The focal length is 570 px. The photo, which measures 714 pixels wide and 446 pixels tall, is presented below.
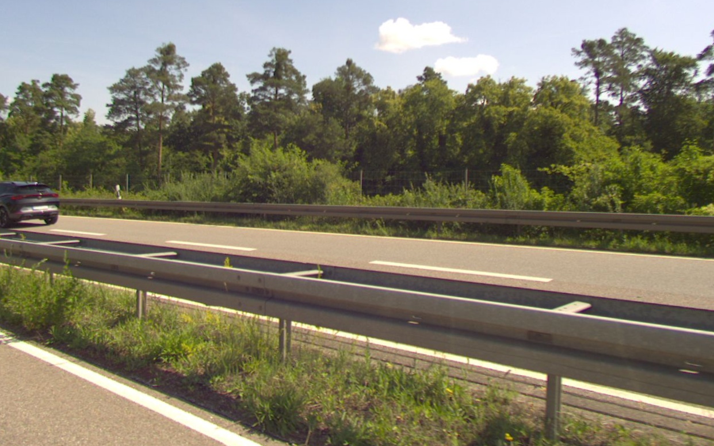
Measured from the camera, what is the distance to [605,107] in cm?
7003

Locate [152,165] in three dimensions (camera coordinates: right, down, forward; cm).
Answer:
(-2750, -744, 7421)

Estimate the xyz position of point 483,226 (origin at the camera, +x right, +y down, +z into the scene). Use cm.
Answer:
(294, 5, 1412)

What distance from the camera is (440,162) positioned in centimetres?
5876

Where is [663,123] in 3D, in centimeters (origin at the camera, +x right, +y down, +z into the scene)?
(3723, -1196, 7417)

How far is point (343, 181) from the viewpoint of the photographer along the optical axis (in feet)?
57.7

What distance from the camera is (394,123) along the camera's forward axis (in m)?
62.5

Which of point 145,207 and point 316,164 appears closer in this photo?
point 316,164

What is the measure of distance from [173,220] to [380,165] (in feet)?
145

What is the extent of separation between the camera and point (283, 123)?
6580cm

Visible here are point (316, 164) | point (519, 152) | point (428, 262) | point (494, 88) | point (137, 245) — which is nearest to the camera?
point (428, 262)

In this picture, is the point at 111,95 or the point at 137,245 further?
the point at 111,95

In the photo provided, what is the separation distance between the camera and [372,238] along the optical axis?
13752 mm

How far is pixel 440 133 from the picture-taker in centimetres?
6005

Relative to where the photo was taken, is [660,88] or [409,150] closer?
[409,150]

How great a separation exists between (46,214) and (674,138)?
242 ft

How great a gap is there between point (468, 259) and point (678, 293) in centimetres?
345

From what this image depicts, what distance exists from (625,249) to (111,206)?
60.9ft

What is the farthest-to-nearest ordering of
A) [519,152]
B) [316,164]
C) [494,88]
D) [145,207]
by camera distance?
1. [494,88]
2. [519,152]
3. [145,207]
4. [316,164]

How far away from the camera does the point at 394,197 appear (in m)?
16.2

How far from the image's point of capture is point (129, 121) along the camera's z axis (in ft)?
232

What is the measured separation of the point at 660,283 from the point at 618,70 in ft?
231

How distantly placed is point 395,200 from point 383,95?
161 feet
